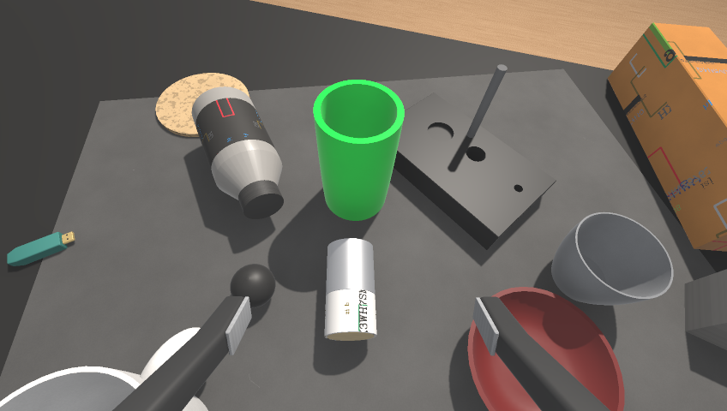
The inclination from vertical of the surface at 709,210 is 0 degrees.
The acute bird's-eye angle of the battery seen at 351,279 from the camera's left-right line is 89 degrees.
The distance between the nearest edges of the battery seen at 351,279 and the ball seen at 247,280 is 3.5 cm.
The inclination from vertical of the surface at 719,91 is 90 degrees.
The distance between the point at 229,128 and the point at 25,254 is 16.8 cm.
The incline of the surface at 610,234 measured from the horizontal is 81 degrees.
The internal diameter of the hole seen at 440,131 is 2.4 cm.
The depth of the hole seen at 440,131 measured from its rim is 0.4 cm.
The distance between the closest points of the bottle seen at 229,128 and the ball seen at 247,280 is 3.6 cm.
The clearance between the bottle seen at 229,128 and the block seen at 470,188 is 8.5 cm.
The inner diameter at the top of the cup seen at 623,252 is 5.7 cm.
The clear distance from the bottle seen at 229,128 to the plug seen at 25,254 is 11.1 cm.
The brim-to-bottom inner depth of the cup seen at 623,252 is 4.5 cm.
